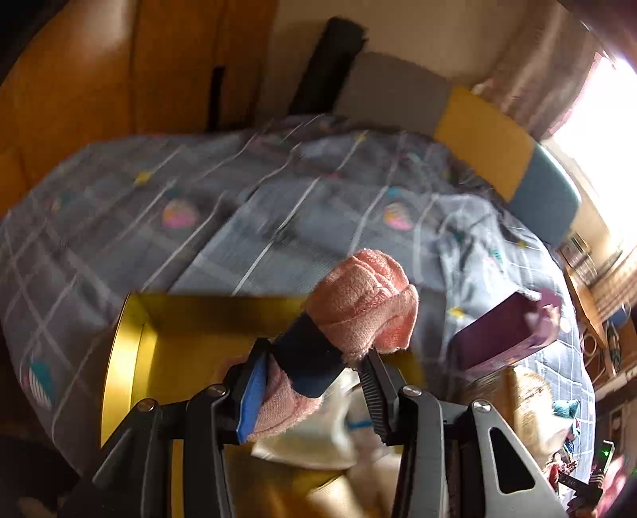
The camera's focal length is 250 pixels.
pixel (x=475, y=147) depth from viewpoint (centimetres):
64.3
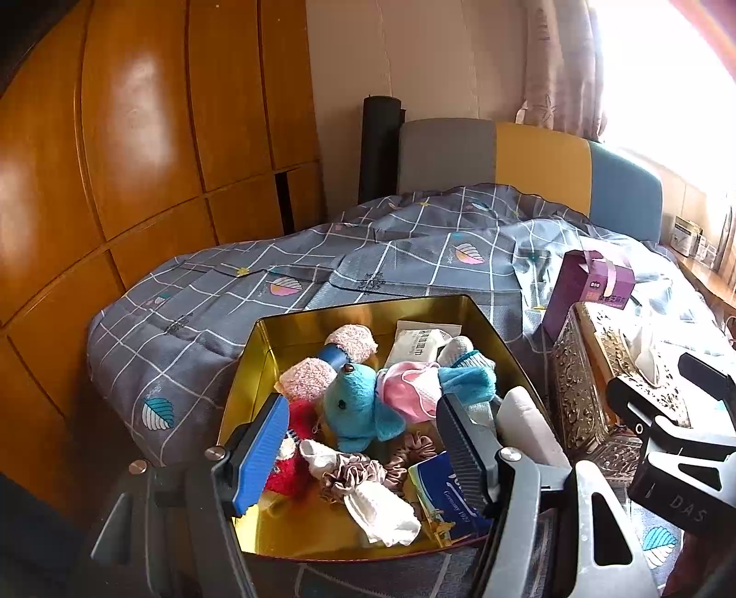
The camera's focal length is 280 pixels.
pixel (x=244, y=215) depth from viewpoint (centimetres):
96.8
